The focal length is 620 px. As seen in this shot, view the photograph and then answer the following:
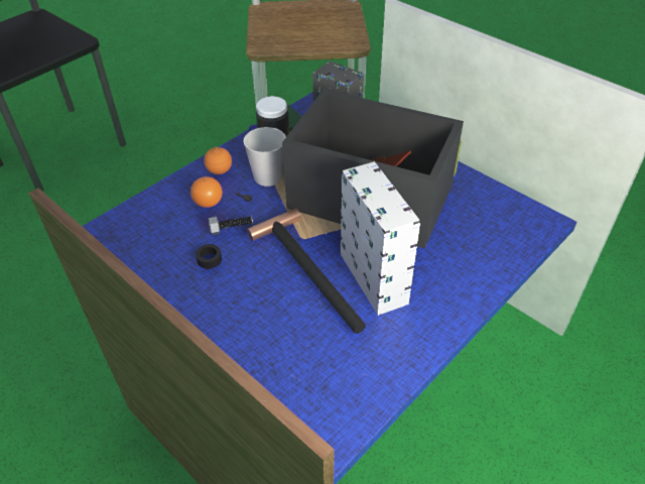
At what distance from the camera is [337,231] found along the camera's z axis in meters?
1.25

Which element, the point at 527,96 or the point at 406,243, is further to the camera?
the point at 527,96

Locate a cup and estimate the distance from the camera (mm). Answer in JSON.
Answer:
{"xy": [268, 161], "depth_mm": 1293}

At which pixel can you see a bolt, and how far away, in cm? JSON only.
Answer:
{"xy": [226, 224], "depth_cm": 124.1}

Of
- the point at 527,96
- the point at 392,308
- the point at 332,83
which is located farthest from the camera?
the point at 527,96

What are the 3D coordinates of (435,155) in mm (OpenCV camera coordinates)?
(235, -179, 1288)

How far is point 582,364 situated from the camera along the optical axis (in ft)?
5.94

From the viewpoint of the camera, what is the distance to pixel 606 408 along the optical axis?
171.1cm

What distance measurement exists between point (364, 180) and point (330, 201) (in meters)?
0.20

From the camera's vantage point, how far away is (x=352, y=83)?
1.35m

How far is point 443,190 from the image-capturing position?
4.059ft

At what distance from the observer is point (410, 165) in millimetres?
1333

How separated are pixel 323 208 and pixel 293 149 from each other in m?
0.14

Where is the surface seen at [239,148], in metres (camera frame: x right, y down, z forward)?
(-0.193, -0.217, 1.446)

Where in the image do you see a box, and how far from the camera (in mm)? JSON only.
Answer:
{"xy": [378, 237], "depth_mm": 988}

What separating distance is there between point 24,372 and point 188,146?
111.9cm

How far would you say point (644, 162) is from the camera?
8.051ft

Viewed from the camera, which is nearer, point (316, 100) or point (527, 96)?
point (316, 100)

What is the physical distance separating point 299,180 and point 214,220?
0.614 feet

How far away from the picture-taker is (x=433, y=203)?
1.15 m
